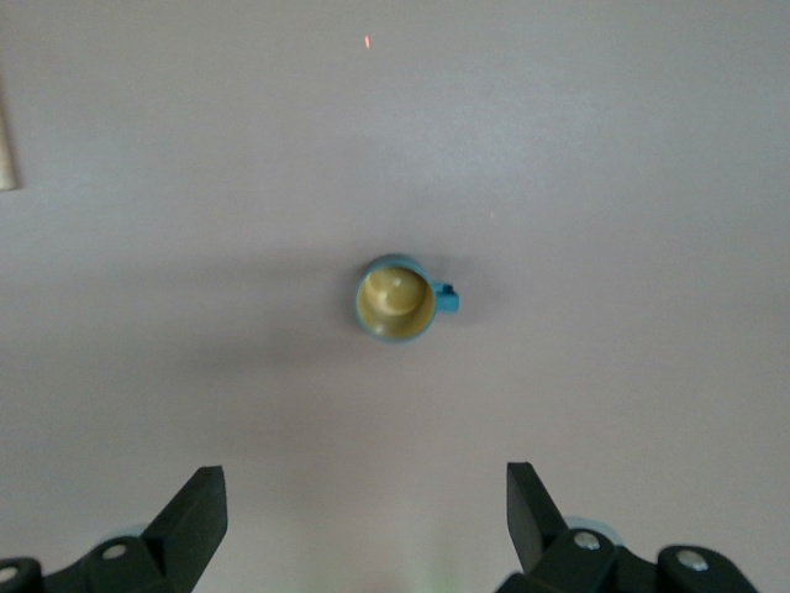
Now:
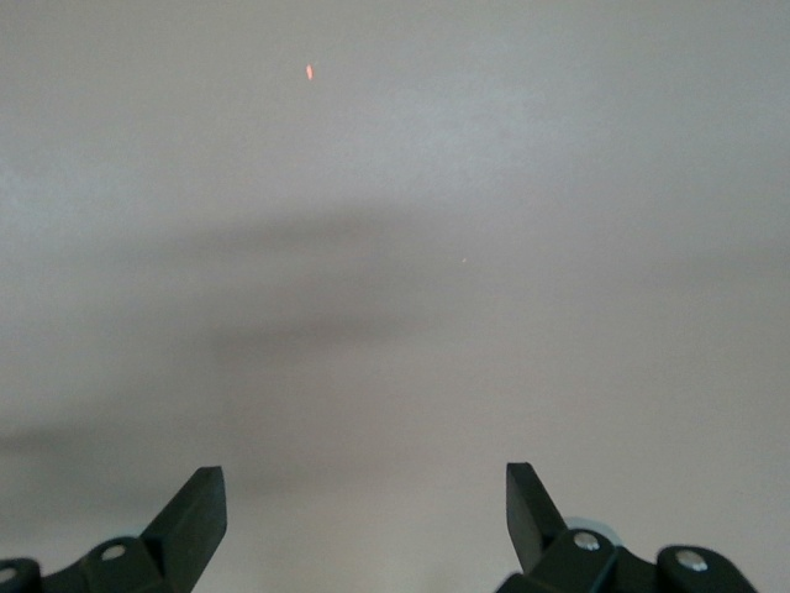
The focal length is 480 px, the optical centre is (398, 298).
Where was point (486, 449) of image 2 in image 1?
[504, 389]
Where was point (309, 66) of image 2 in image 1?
[366, 36]
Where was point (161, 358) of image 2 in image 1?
[221, 287]
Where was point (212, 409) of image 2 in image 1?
[262, 336]
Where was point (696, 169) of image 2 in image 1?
[706, 141]
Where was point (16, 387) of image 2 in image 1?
[95, 305]
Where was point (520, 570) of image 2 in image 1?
on the gripper
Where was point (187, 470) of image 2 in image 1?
[234, 391]
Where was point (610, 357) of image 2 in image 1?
[621, 310]
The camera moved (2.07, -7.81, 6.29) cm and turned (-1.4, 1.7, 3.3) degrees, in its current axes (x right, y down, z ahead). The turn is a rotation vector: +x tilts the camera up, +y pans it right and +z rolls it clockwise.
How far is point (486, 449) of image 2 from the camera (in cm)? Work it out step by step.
Match in image 1: (504, 389)
Lens distortion: small
With the camera's turn undone = (504, 389) rotated by (1.4, -1.7, -3.3) degrees = (493, 371)
Disparity in y = 371 - 449 = -78 px
Pixels from centre = 371 - 298 = 73 px
Depth = (focal length · move down - pixels from centre · move ahead) / disparity = (480 · (-7.81) - 73 · 6.29) / (-78) = (-3748.8 - 459.17) / (-78) = -4207.97 / (-78) = 53.9 cm
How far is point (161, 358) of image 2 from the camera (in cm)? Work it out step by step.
Match in image 1: (221, 287)
Lens distortion: small
With the camera's turn undone = (221, 287) rotated by (1.4, -1.7, -3.3) degrees = (204, 286)
Disparity in y = 286 - 358 = -72 px
Pixels from centre = 286 - 298 = -12 px
Depth = (focal length · move down - pixels from centre · move ahead) / disparity = (480 · (-7.81) - (-12) · 6.29) / (-72) = (-3748.8 - (-75.48)) / (-72) = -3673.32 / (-72) = 51.0 cm
